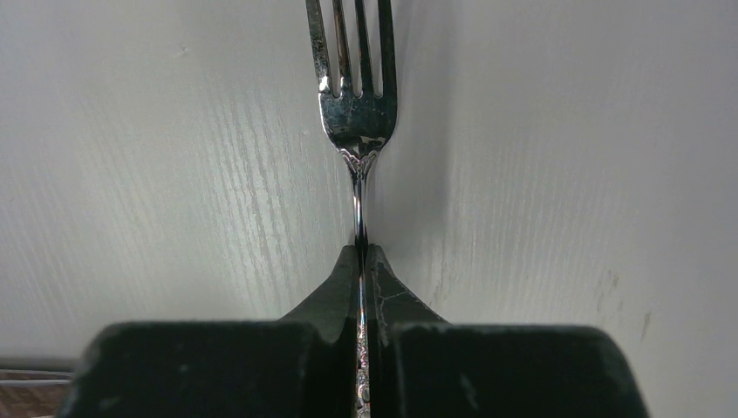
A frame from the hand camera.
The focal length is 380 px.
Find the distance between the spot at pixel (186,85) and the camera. 12.9 cm
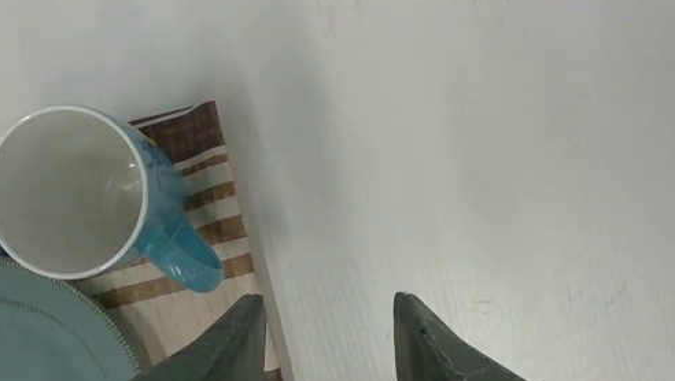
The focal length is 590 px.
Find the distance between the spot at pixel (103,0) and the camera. 39.2 cm
